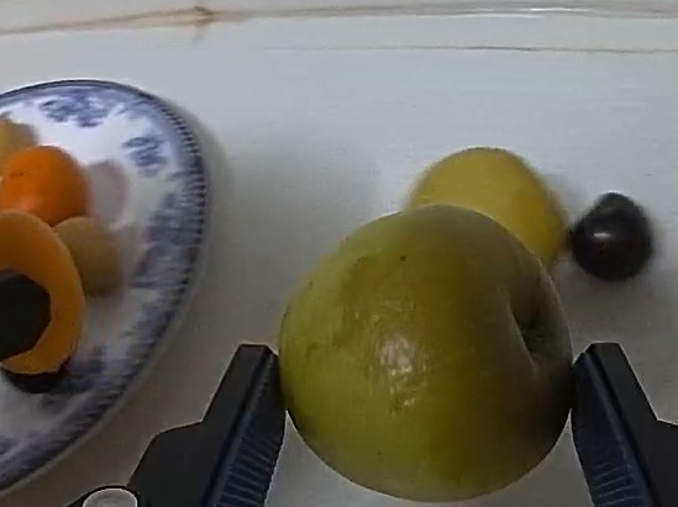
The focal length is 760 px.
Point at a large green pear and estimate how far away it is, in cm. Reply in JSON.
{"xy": [426, 352], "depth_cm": 10.3}
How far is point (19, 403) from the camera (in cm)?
21.9
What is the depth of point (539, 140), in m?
0.29
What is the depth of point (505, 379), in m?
0.10
